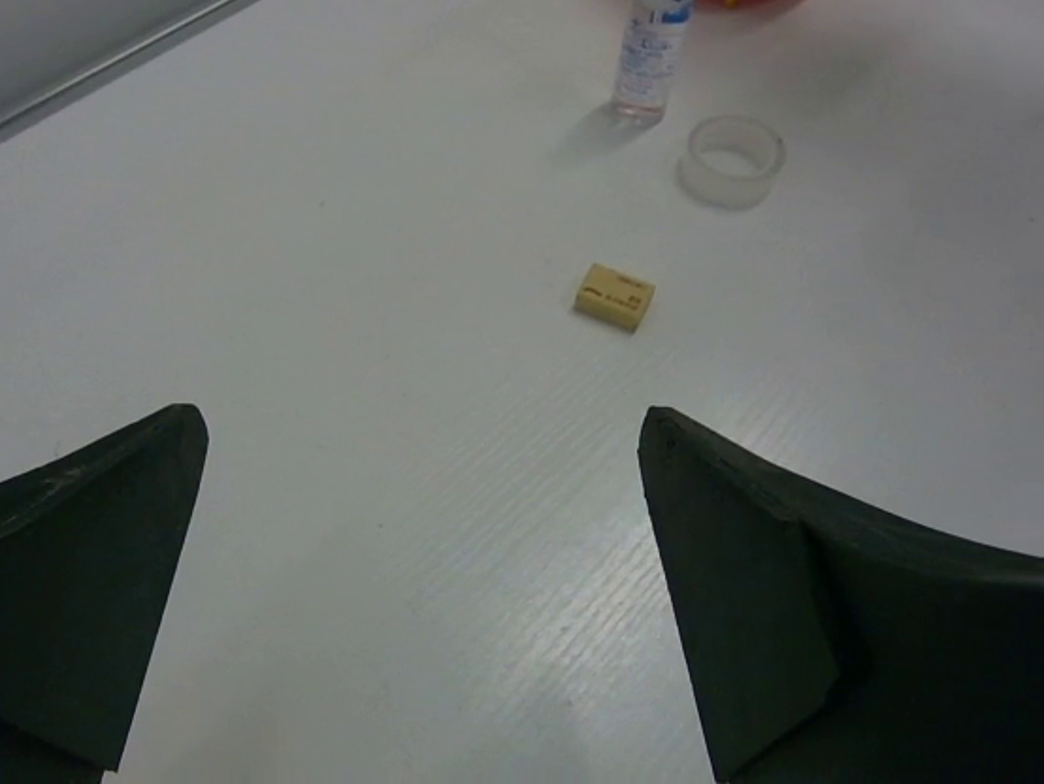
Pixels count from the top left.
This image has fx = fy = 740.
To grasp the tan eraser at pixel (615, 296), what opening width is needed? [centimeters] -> 3.2 cm
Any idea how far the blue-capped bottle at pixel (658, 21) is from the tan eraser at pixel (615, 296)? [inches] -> 5.7 in
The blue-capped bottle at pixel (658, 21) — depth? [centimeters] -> 36.9 cm
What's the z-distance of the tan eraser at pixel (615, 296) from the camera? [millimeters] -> 345 mm
